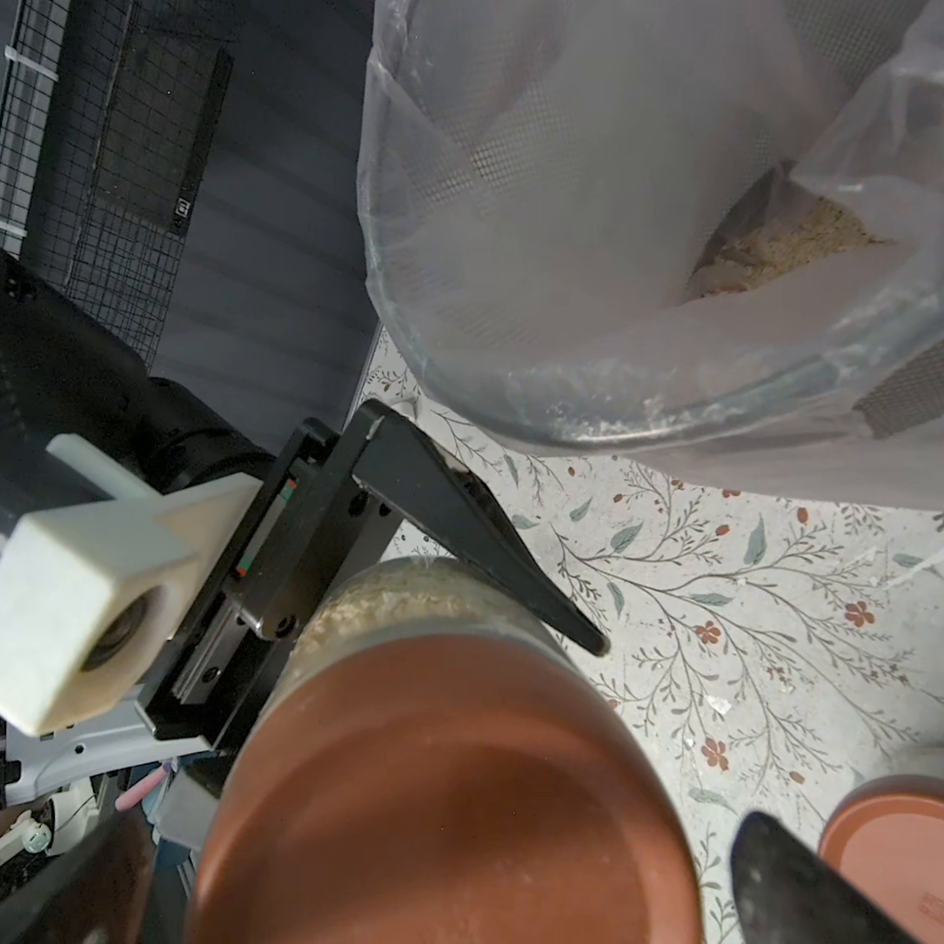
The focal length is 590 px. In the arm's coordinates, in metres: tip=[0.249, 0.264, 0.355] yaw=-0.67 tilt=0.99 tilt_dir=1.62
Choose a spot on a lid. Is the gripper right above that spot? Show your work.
Lid: pixel (442, 849)
Spot straight below the gripper: (449, 846)
Error right in the image ≈ 0.007 m
Error up in the image ≈ 0.003 m
Image right, in the arm's axes = (cos(yaw), sin(yaw)) = (cos(-0.67), sin(-0.67)) = (0.784, -0.621)
Image up, in the arm's axes = (-sin(yaw), cos(yaw)) = (0.621, 0.784)
Move = error right × image right + error up × image up = 0.007 × (0.784, -0.621) + 0.003 × (0.621, 0.784) = (0.007, -0.002) m
Target = tip + move = (0.249, 0.264) + (0.007, -0.002) = (0.256, 0.262) m
Length of the move = √(0.007² + (-0.002)²) = 0.007 m
Lined up (within 0.02 m)? 0.007 < 0.02, so yes
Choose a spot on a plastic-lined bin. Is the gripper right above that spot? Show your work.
Plastic-lined bin: pixel (585, 271)
Spot straight below the gripper: (449, 846)
Error right in the image ≈ -0.076 m, ignoring height (the point only appears right of the landing spot because of the viewpoint)
Error up in the image ≈ 0.217 m
Image right, in the arm's axes = (cos(yaw), sin(yaw)) = (cos(-0.67), sin(-0.67)) = (0.784, -0.621)
Image up, in the arm's axes = (-sin(yaw), cos(yaw)) = (0.621, 0.784)
Move = error right × image right + error up × image up = -0.076 × (0.784, -0.621) + 0.217 × (0.621, 0.784) = (0.075, 0.217) m
Target = tip + move = (0.249, 0.264) + (0.075, 0.217) = (0.324, 0.481) m
Length of the move = √(0.075² + 0.217²) = 0.230 m
Lined up (within 0.02 m)? 0.230 ≥ 0.02, so no
